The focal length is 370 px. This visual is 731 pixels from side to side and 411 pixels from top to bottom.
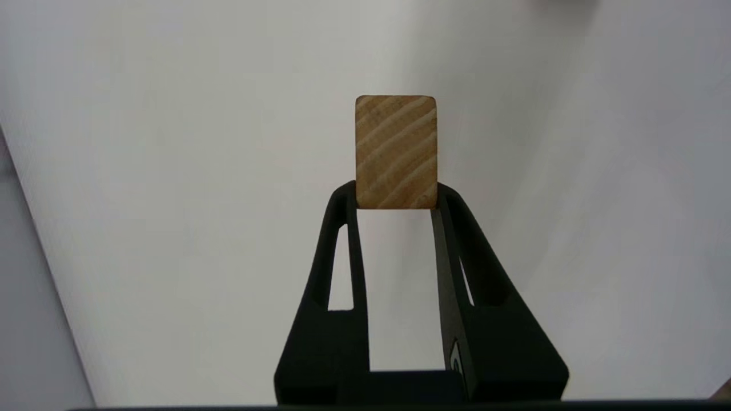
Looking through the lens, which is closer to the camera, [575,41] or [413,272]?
[575,41]

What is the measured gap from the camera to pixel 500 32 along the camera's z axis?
201 mm

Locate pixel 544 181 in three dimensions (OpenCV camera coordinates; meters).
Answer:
(0.112, -0.018, 0.236)

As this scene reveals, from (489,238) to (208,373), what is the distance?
33.1 cm

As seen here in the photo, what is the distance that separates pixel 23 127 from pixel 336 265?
0.266 m

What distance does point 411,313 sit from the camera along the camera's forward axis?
0.306m

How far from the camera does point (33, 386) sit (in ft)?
1.248

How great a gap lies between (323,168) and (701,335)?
0.993 feet

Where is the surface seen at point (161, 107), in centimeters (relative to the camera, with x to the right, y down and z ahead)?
(-14.7, -7.2, 25.7)

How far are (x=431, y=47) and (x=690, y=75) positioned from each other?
13.9 centimetres

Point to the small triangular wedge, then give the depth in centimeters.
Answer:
(396, 151), 10.8 centimeters

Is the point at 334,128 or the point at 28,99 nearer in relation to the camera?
the point at 334,128

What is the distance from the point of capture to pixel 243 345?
36.2cm

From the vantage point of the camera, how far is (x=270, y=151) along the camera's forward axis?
0.258 meters

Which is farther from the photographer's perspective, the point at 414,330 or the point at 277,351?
the point at 277,351

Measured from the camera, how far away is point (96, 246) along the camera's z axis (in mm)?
333

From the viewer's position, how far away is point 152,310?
0.361 metres

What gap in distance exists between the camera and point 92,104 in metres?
0.265
